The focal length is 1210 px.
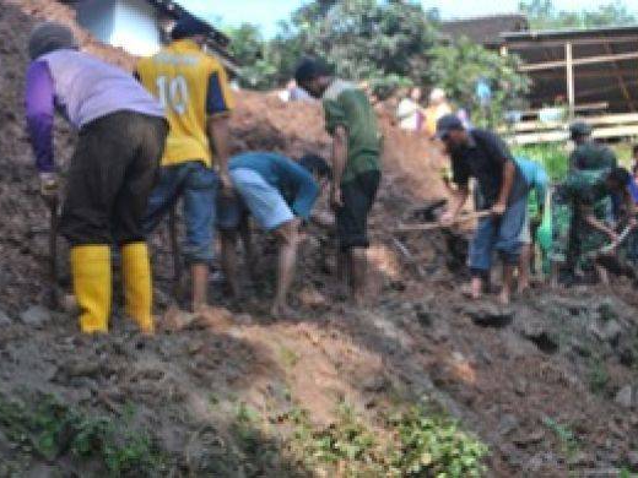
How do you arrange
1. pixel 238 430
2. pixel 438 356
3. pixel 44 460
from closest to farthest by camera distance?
pixel 44 460
pixel 238 430
pixel 438 356

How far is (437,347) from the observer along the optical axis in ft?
25.2

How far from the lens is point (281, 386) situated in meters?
5.87

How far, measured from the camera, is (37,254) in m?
7.61

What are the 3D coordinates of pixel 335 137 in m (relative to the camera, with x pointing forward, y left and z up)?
(8.44, -0.12, 0.71)

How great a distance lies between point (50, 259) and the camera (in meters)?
6.81

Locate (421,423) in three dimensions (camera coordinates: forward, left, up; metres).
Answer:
(6.10, -0.52, -0.93)

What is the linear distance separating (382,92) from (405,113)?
480 centimetres

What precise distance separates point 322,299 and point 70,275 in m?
2.19

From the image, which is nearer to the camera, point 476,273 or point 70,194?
point 70,194

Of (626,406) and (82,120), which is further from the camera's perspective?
(626,406)

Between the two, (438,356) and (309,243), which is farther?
(309,243)

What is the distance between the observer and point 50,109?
620 centimetres

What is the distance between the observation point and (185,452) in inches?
192

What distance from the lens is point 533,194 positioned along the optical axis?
36.9ft

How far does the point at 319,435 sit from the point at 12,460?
5.77 ft

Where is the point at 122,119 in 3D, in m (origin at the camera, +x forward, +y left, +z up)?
(6.18, 1.00, 0.61)

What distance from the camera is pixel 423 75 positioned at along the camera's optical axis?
22.7 m

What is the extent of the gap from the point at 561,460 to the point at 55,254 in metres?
3.13

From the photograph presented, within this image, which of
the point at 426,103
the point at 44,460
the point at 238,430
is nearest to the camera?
the point at 44,460

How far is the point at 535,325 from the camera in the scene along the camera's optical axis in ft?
29.3

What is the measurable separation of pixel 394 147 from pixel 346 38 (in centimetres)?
804

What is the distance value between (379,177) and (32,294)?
2.87 m
